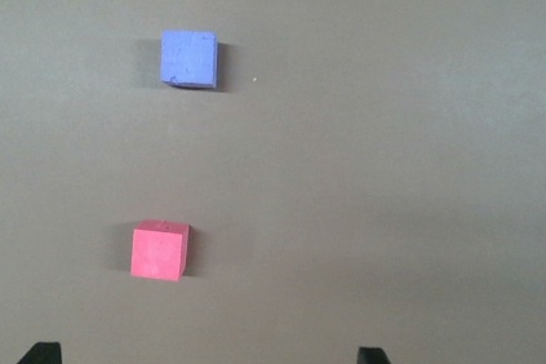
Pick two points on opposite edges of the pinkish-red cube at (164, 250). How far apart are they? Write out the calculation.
Physical span ≈ 6.4 cm
Edge pixels: (133, 247), (185, 253)
Span in the image = √((185 - 133)² + (253 - 247)²) = 52 px
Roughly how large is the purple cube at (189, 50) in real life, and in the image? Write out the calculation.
Physical span ≈ 6.3 cm
Edge pixels: (188, 86), (190, 31)
Span in the image = √((190 - 188)² + (86 - 31)²) = 55 px
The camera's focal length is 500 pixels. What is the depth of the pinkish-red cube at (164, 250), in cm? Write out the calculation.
Depth = focal length · physical span / span in the image = 500 · 6.4 / 52 = 61.5 cm
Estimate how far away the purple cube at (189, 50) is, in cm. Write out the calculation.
Depth = focal length · physical span / span in the image = 500 · 6.3 / 55 = 57.3 cm
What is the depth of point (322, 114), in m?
0.639
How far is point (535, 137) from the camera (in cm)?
63.6
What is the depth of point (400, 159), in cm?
64.3
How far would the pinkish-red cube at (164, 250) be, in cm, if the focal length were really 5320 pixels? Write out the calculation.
Depth = focal length · physical span / span in the image = 5320 · 6.4 / 52 = 654.8 cm
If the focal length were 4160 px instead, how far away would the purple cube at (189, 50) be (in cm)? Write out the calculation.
Depth = focal length · physical span / span in the image = 4160 · 6.3 / 55 = 476.5 cm
